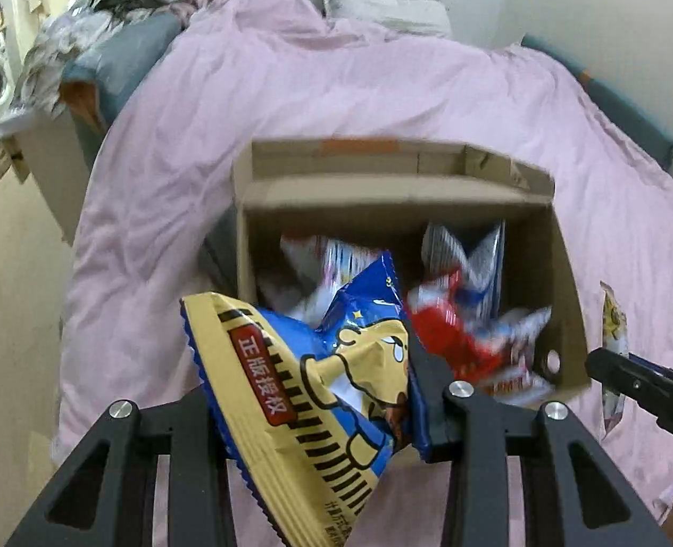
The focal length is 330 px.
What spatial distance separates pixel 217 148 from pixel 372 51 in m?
0.636

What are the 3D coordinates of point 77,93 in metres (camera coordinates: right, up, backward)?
(-0.331, 0.217, -0.269)

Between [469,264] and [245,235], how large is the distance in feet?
0.623

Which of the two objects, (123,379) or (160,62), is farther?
(160,62)

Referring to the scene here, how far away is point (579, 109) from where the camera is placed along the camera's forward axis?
2.449 feet

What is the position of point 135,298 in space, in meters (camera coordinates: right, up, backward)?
(-0.217, -0.031, -0.307)

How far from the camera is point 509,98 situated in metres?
0.737

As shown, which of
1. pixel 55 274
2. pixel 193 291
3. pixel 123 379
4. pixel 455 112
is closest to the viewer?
pixel 123 379

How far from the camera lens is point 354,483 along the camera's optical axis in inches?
2.60

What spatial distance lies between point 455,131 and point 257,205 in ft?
1.688

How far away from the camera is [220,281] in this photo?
1.045 feet

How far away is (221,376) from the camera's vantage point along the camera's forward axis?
0.208 ft

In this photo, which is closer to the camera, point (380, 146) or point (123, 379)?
point (123, 379)

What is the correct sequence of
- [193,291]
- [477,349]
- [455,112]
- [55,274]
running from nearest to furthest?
[477,349] → [193,291] → [455,112] → [55,274]

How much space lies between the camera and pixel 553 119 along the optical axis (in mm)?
697

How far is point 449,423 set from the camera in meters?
0.073

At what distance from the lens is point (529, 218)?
28.5cm

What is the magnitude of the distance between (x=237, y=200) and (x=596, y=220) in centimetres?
61.8

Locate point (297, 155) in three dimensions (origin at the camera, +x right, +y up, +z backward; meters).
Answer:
(-0.047, 0.140, -0.371)

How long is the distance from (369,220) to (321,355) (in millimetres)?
188

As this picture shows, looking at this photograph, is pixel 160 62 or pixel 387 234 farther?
pixel 160 62

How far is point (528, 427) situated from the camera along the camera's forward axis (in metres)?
0.068
